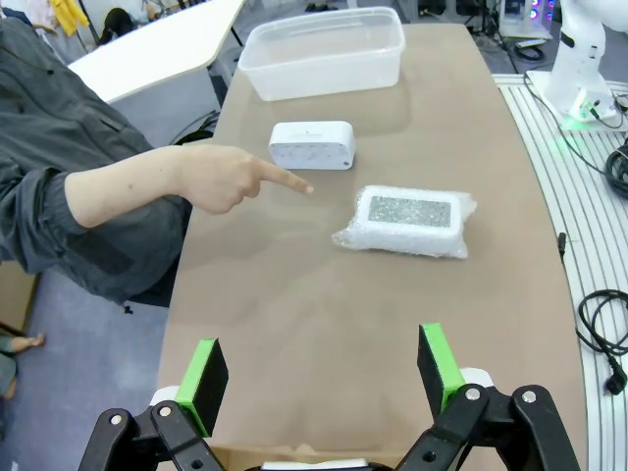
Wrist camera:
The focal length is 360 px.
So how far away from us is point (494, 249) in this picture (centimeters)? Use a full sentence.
Point (494, 249) sits 47 centimeters from the camera.

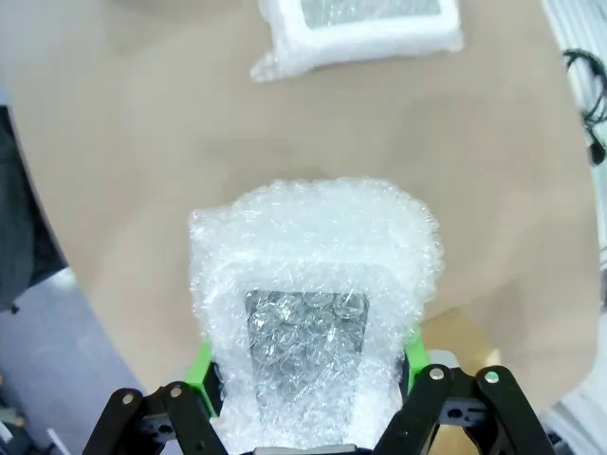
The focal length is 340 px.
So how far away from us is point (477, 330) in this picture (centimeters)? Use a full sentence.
Point (477, 330) sits 29 centimeters from the camera.

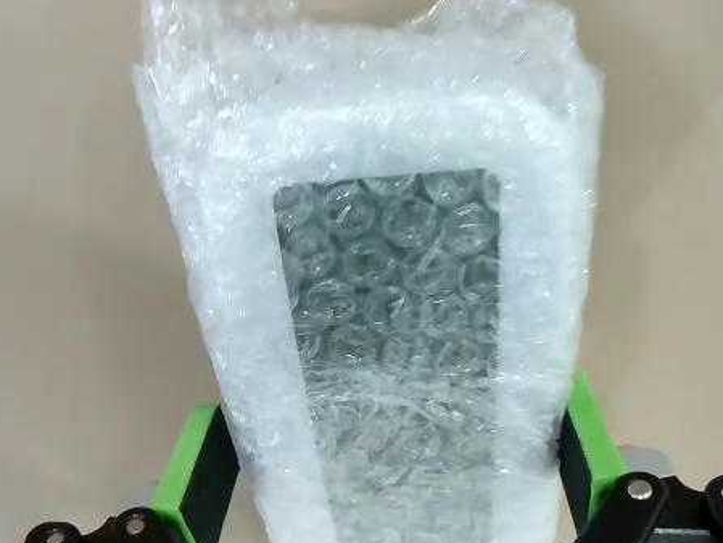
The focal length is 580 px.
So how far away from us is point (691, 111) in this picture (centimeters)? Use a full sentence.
Point (691, 111) sits 15 centimeters from the camera.

